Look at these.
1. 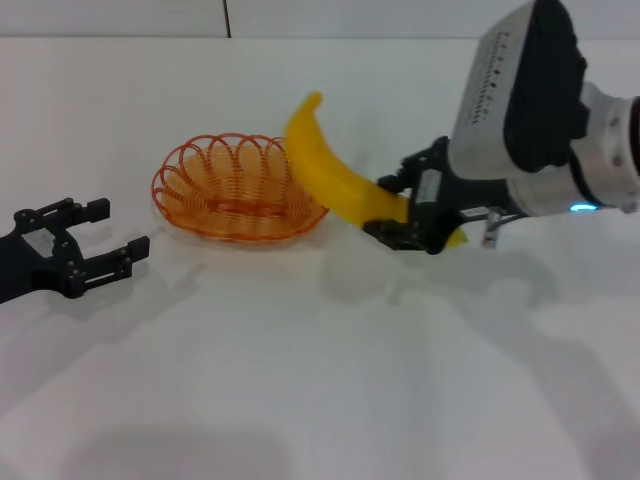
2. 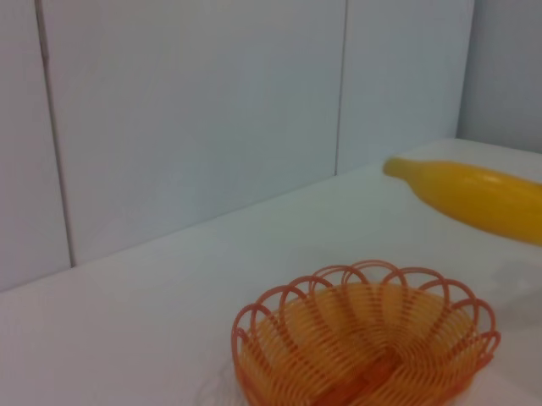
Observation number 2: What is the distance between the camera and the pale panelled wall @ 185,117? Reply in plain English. Along the camera's viewing axis, the pale panelled wall @ 185,117 is 49.9 centimetres out.
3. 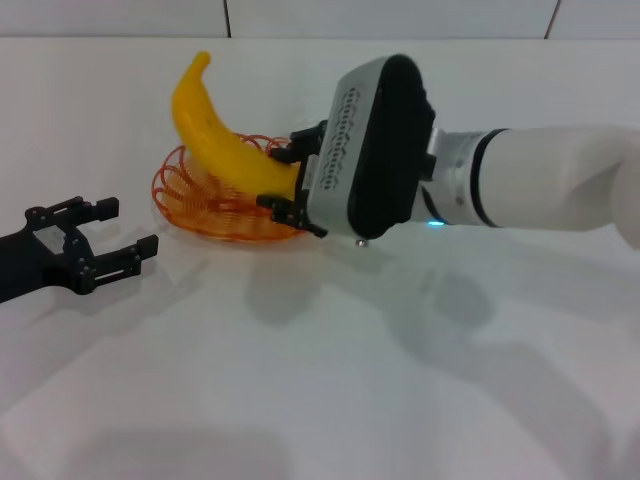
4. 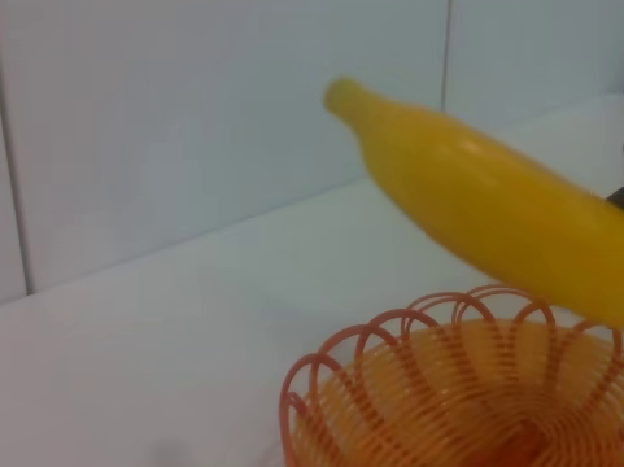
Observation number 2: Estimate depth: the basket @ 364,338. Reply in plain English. Relative to the camera, the basket @ 364,338 sits at a depth of 35.5 centimetres.
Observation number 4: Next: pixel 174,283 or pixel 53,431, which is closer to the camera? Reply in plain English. The nearer to the camera, of pixel 174,283 and pixel 53,431, is pixel 53,431.
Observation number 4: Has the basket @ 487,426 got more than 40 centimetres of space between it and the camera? no
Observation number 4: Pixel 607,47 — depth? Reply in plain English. Looking through the camera, pixel 607,47 is about 86.1 centimetres away.
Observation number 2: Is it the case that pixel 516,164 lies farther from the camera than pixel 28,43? yes
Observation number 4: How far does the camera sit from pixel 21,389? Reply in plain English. The estimated depth of pixel 21,389 from the camera is 37.6 centimetres.
